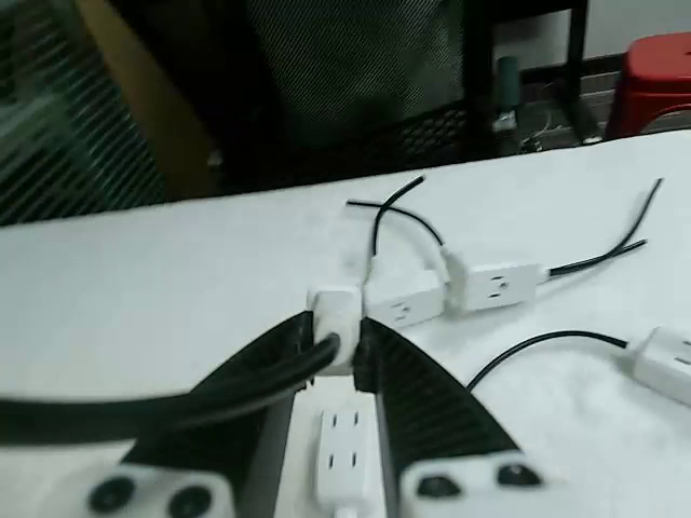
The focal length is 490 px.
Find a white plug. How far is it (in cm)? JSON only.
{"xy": [341, 480], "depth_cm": 23.7}
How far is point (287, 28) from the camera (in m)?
0.664
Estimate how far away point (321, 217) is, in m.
0.429
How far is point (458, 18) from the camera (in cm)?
64.0
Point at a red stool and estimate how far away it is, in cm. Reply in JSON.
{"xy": [653, 89], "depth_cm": 104.3}
